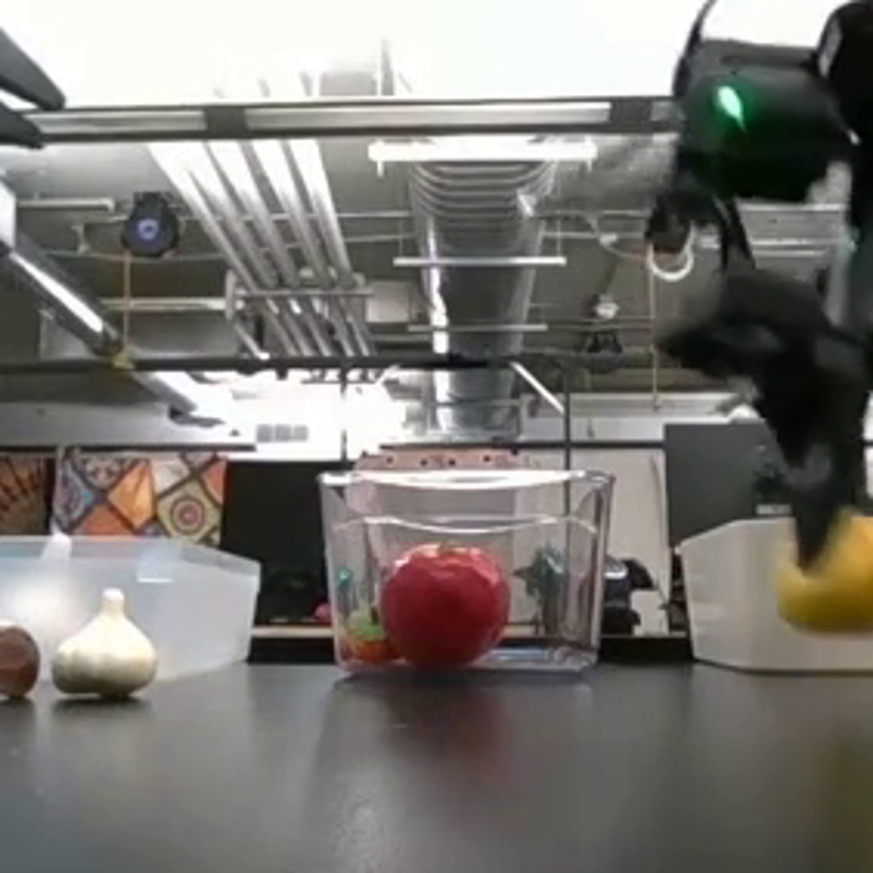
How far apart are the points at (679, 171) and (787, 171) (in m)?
0.04
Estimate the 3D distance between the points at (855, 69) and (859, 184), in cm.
5.4
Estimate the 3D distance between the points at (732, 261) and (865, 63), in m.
0.13
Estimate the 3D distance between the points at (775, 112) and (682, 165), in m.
0.04
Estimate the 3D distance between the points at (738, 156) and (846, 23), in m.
0.06
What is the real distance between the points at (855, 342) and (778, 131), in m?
0.10
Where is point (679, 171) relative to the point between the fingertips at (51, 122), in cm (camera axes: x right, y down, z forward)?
32.4, 7.5, -14.2
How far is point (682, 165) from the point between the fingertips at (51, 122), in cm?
36.3
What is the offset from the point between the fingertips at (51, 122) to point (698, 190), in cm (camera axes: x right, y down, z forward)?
33.4, 8.1, -13.5
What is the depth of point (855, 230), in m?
0.41
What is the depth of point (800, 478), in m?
0.40
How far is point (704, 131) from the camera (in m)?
0.42
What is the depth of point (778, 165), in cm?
42.0
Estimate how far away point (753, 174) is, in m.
0.43
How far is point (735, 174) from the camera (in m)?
0.43
